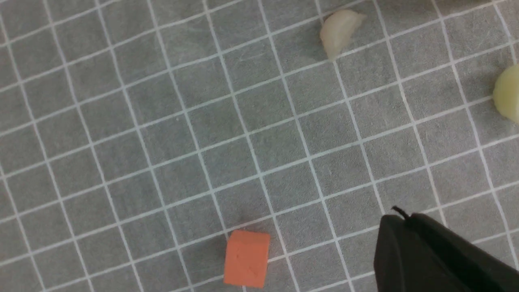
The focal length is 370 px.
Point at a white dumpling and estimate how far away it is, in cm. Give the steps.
Location: (340, 30)
Edges: (323, 22), (351, 40)
Apparent size = sqrt((351 - 323)**2 + (40 - 22)**2) = 33 px
Real size ~ 3.0 cm
Distance from the camera = focal length * real size / apparent size = 370 * 3.0 / 33 = 33.6 cm
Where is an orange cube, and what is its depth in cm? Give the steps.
Location: (247, 265)
Edges: (225, 256), (268, 261)
Apparent size = sqrt((268 - 225)**2 + (261 - 256)**2) = 43 px
Real size ~ 3.6 cm
Distance from the camera = focal length * real size / apparent size = 370 * 3.6 / 43 = 31.0 cm
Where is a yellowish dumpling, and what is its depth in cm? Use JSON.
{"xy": [507, 99], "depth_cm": 30.9}
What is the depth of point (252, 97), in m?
0.341
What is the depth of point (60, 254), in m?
0.360
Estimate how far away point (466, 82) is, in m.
0.324
